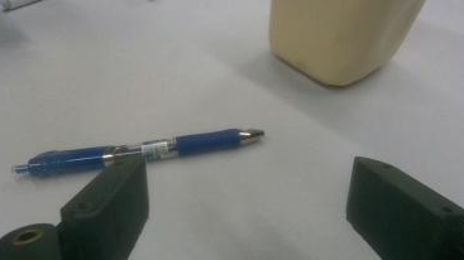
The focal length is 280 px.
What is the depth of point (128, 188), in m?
0.079
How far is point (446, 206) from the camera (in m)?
0.065
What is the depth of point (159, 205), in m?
0.150
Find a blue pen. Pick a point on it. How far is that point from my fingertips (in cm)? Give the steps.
Where the fingertips would meet: at (243, 167), depth ≈ 11.2 cm
Blue pen: at (56, 162), depth ≈ 15.7 cm
Forward = object depth − fingertip depth = 15.7 − 11.2 = 4.5 cm
Right of the fingertips ≈ -10.4 cm
Down from the fingertips ≈ 0.0 cm
Total distance = √(forward² + right² + down²) = √(4.5² + (-10.4)² + 0.0²) = 11.3 cm
